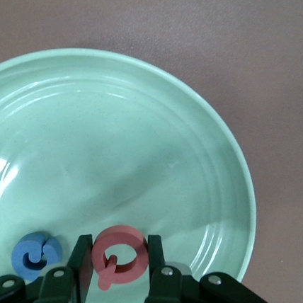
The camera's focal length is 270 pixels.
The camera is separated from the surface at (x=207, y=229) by 17.5 centimetres.
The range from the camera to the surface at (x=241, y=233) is 16.1 centimetres.
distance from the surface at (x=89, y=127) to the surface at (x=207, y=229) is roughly 9.8 centimetres
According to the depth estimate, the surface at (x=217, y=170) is 16.3 centimetres from the camera.
